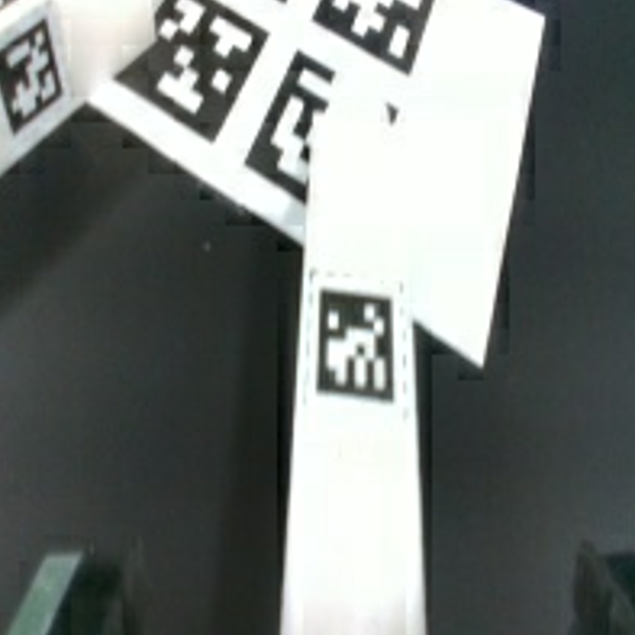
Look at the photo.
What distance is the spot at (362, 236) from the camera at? Looks like 146 mm.
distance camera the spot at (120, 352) Looks like 164 mm.
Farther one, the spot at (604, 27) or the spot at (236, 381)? The spot at (604, 27) lies farther out.
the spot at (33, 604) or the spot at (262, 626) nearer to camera The spot at (33, 604) is closer.
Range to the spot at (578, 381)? 167 mm from the camera.
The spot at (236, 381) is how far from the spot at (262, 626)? About 45 mm.
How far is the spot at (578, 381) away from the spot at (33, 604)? ~158 mm
